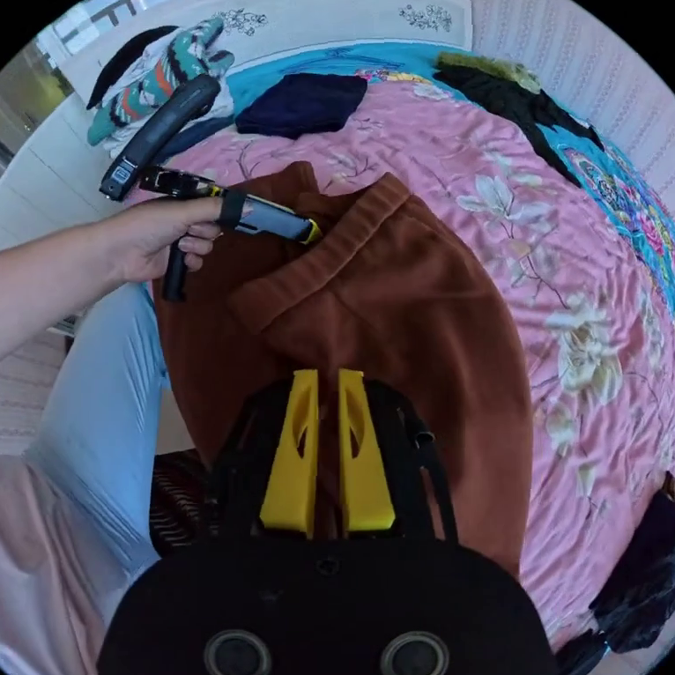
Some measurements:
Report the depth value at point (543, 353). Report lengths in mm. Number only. 228
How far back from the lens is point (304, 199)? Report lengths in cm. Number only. 24.5
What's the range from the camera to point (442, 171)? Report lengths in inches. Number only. 12.1
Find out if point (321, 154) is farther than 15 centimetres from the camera yes
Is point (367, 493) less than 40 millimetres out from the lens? no
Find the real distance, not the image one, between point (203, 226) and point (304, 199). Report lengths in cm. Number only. 11.4
